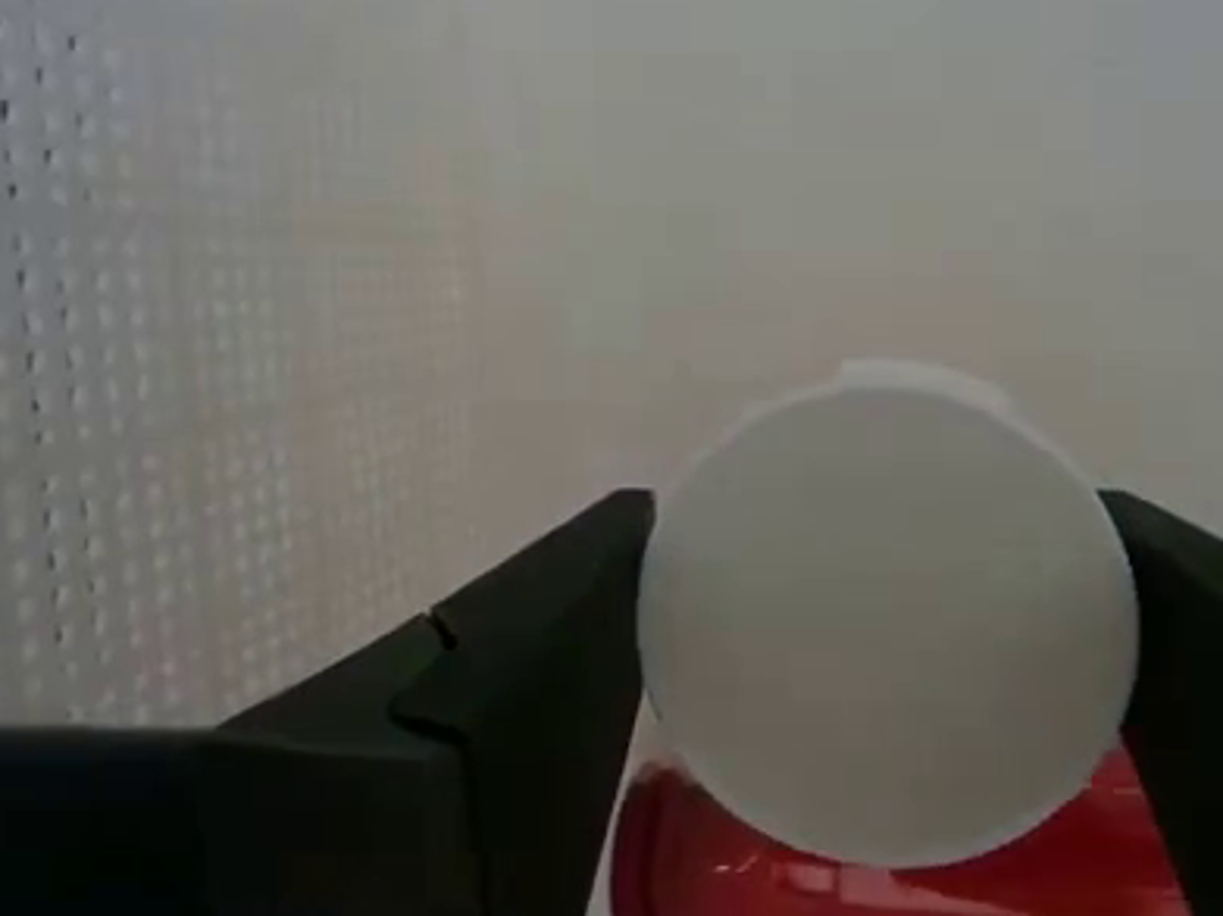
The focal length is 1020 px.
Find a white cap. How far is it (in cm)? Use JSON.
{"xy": [889, 598], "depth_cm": 9.2}
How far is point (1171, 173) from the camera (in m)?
0.155
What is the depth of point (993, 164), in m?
0.161
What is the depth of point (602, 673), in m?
0.088
